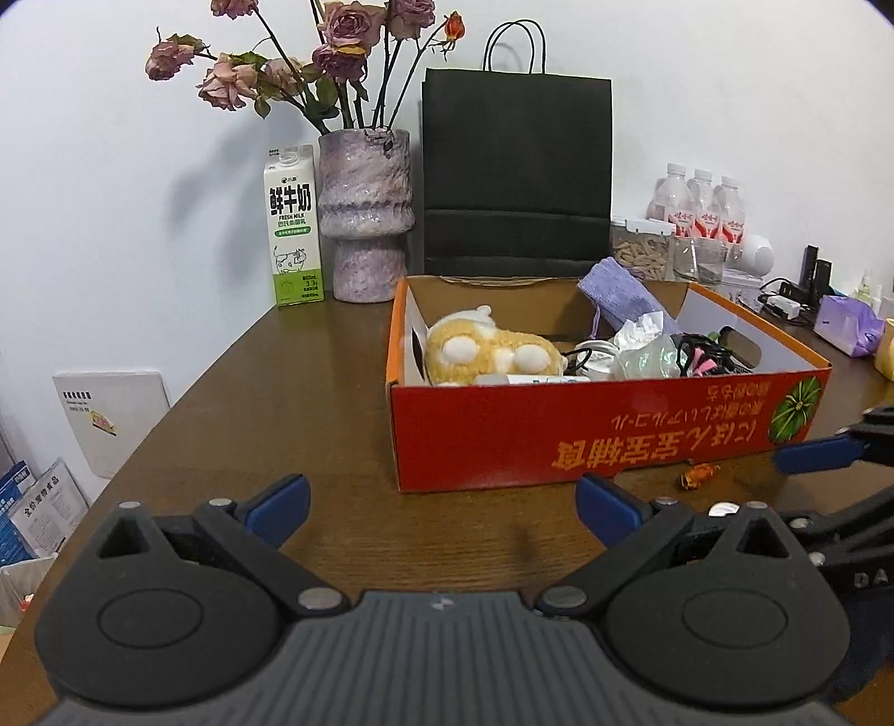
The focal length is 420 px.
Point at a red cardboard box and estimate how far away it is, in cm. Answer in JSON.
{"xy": [588, 431], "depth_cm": 21.6}
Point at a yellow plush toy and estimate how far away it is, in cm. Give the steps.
Location: (493, 356)
Edge pixels: (424, 351), (544, 338)
Size in pixels = √((544 − 424)² + (351 − 338)²) = 121 px
Real size ≈ 8.8 cm
Distance = focal length × real size ÷ size in pixels = 420 × 8.8 ÷ 121 = 30.5 cm
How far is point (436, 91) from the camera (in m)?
0.454
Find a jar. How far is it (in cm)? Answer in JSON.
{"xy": [641, 249], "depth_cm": 53.8}
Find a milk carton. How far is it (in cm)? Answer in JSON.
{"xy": [294, 227], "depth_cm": 53.6}
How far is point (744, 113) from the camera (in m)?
0.512
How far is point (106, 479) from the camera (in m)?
0.876
